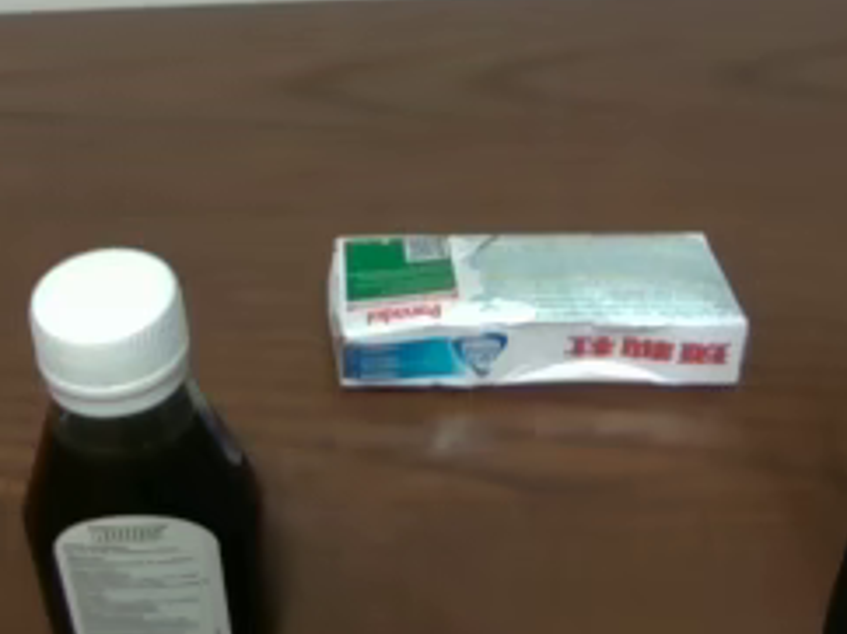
Sliding the bottle over to the box at x=460, y=309 would move it in the image in this vertical direction: up.
Which way the box at x=460, y=309 moves to reach the bottle, left or right in the image: left.
